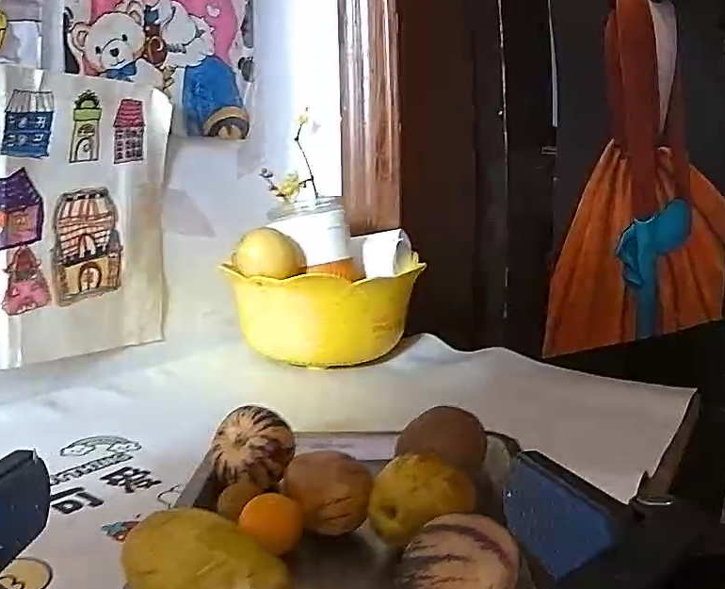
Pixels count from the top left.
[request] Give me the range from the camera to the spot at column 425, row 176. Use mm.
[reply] ~837mm.
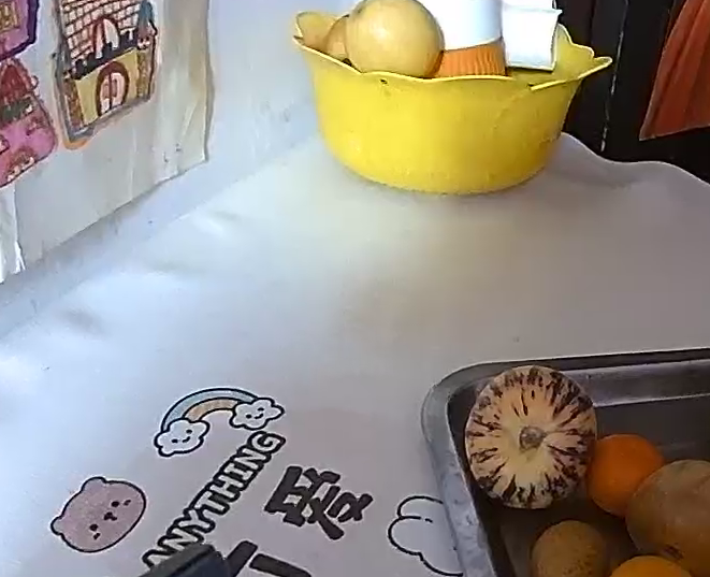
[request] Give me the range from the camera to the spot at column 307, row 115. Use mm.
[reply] ~600mm.
